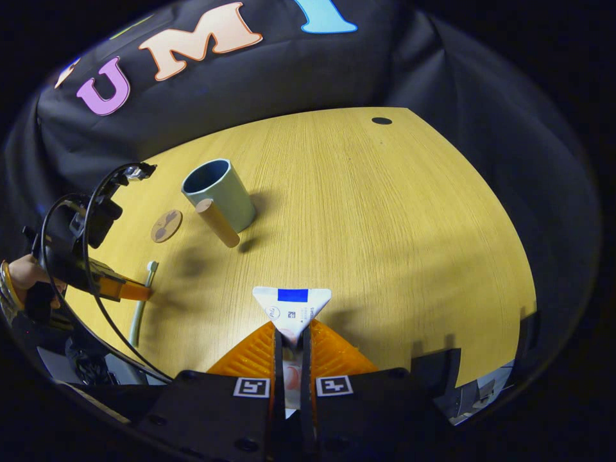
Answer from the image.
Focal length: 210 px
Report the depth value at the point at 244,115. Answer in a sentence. The point at 244,115 is at a depth of 592 mm.
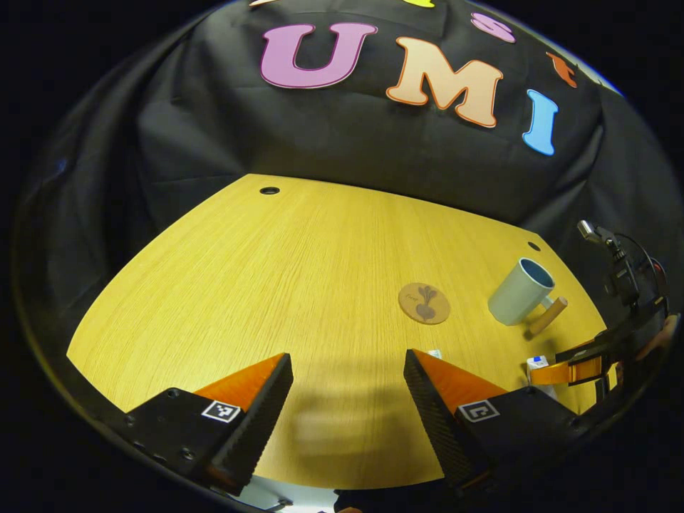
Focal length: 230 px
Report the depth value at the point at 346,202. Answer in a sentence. The point at 346,202 is at a depth of 563 mm.
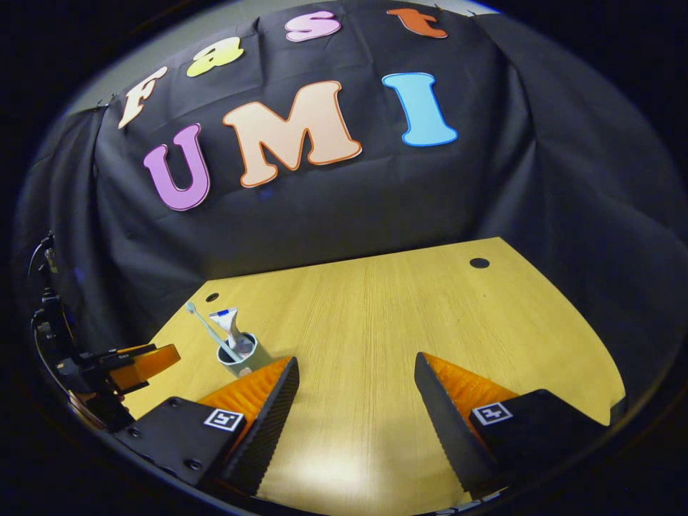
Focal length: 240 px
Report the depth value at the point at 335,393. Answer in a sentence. The point at 335,393 is at a depth of 295 mm.
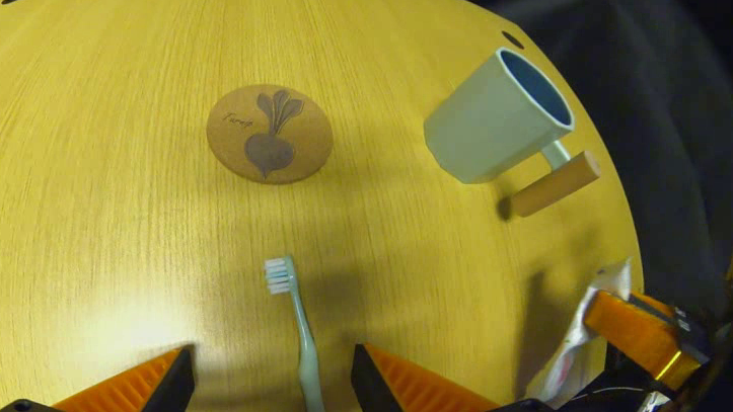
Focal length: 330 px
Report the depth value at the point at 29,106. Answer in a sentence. The point at 29,106 is at a depth of 128 mm.
